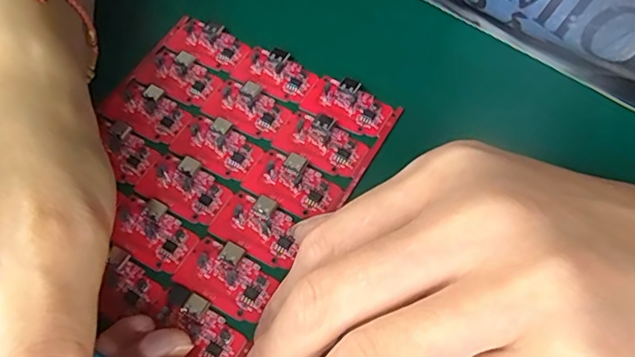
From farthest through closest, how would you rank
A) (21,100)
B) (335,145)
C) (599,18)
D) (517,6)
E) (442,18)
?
(442,18) → (517,6) → (599,18) → (335,145) → (21,100)

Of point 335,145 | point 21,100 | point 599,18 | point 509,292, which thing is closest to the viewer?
point 509,292

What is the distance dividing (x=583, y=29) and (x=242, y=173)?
0.601 feet

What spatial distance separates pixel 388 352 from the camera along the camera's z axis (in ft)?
0.398

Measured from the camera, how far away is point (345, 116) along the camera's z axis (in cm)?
22.3

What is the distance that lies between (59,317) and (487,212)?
0.330 ft

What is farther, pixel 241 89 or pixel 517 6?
pixel 517 6

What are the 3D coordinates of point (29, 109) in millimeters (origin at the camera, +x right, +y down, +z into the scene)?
(-81, -19, 146)

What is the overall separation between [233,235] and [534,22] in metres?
0.198

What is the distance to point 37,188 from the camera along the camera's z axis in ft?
0.425

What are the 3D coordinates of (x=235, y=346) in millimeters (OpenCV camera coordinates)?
(-28, 56, 175)

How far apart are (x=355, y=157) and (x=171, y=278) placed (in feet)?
0.278

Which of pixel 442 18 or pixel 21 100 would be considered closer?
pixel 21 100

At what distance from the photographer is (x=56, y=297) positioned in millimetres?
118

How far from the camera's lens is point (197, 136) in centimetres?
21.8

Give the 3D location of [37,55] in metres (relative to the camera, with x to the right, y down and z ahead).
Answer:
(-0.087, -0.038, 0.163)

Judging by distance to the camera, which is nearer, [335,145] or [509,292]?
[509,292]

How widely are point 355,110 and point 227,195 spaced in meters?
0.065

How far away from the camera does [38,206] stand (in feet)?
0.414

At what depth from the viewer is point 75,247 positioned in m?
0.125

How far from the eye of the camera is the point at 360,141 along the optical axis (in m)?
0.215

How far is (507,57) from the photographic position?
1.052 ft
